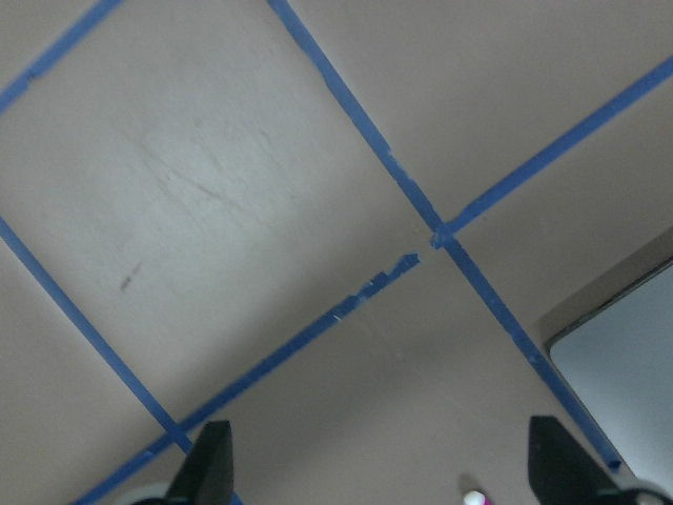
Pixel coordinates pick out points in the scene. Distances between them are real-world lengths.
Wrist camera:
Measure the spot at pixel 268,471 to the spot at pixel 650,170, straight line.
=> About 13.2 inches.
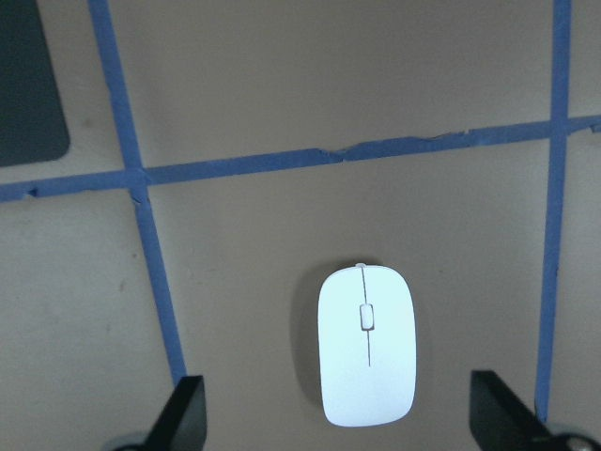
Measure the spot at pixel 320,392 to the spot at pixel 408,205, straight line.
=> About 5.4 inches.
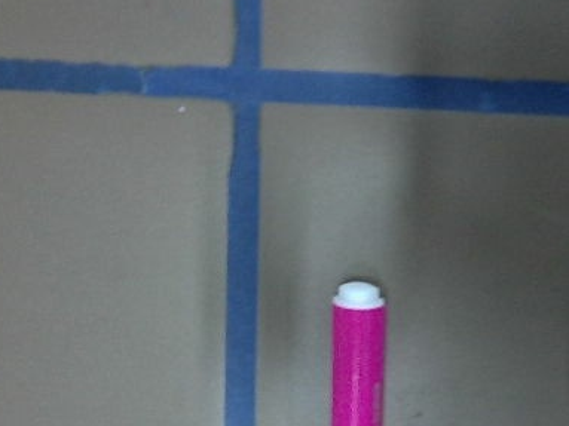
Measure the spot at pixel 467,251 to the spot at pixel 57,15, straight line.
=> About 5.2 inches.
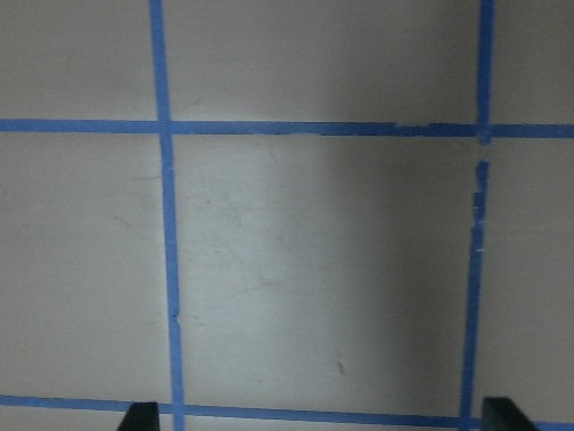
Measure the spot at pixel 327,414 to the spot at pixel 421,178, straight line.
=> About 8.1 inches.
